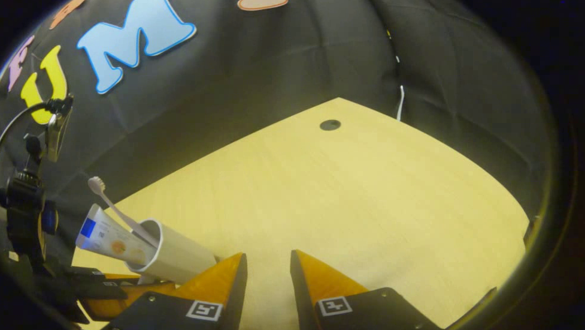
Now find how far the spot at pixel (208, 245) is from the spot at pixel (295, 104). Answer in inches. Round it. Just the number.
19
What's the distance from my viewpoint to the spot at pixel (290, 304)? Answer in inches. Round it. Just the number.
7
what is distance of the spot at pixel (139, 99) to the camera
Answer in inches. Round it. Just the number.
15
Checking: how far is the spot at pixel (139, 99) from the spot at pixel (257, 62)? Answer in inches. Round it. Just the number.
13
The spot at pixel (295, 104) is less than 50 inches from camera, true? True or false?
True.
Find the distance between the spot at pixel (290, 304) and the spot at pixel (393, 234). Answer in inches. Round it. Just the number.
6
